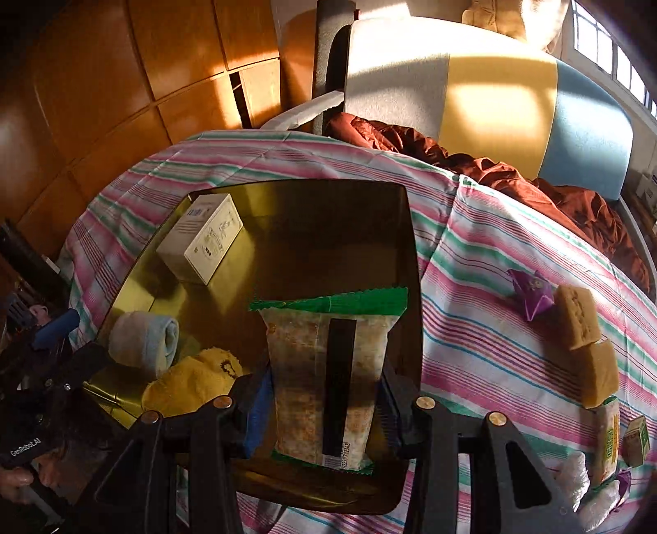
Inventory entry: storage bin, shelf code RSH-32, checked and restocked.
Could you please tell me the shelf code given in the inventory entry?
Shelf code RSH-32.

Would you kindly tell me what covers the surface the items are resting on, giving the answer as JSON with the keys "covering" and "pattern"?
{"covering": "tablecloth", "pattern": "striped"}

Could you estimate how far the surface at <322, 308> is from the camera? Tell me briefly.
Somewhere near 97 millimetres.

The point at <413, 263> and the snack packet at <329, 382>: which of them is farther from the lens? Answer in a sentence.
It's the point at <413, 263>.

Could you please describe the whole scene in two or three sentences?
A gold-coloured tray holding a white box, a rolled cloth, a yellow cloth and a clear packet with a green top sits on a striped tablecloth in strong sunlight. Several small items, including yellowish blocks and a purple wrapped item, lie to the right of the tray. A chair with a colour-blocked back and a rust-coloured cloth is behind the table, and dark gripper parts are visible at the bottom.

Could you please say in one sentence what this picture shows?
The picture shows a robotic gripper near a gold-coloured tray of assorted items on a striped tablecloth, with a chair behind it.

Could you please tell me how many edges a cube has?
A cube has 12 edges.

